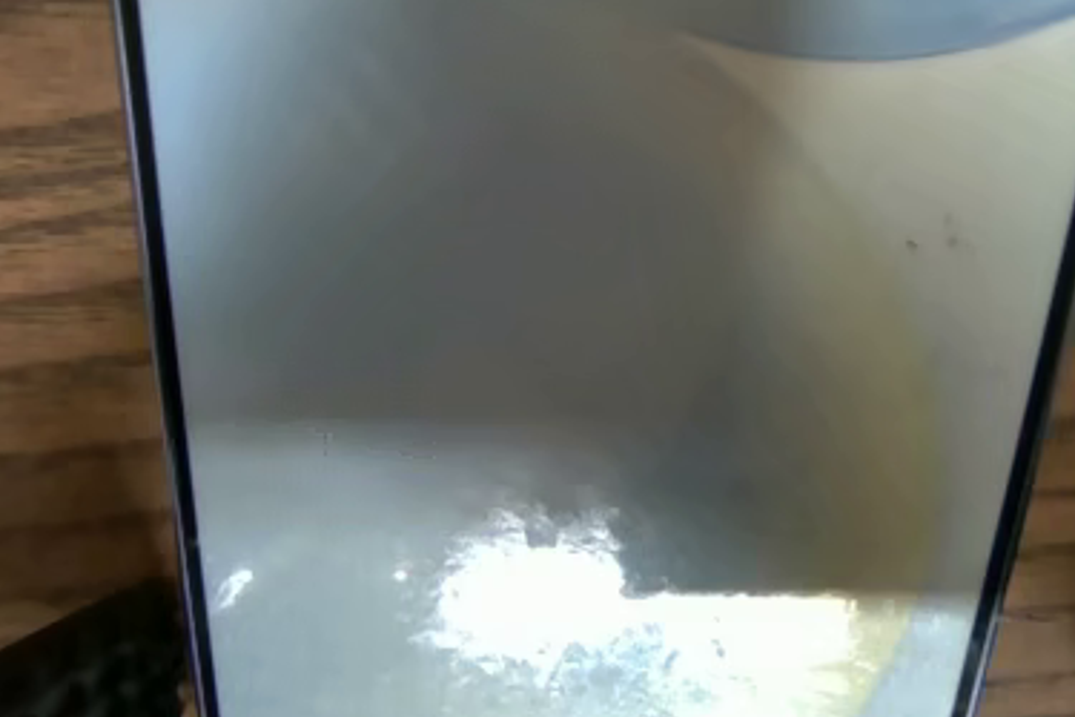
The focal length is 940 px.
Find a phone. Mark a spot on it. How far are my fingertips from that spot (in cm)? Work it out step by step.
Where the fingertips would meet: pixel (612, 645), depth ≈ 9.5 cm
Phone: pixel (629, 78), depth ≈ 7.1 cm
Ahead = object depth - fingertip depth = 7.1 - 9.5 = -2.4 cm
Right of the fingertips ≈ 0.2 cm
Down from the fingertips ≈ -5.2 cm
Distance = √(ahead² + right² + down²) = √((-2.4)² + 0.2² + (-5.2)²) = 5.7 cm
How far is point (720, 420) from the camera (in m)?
0.080
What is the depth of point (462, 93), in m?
0.071
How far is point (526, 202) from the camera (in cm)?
7.4
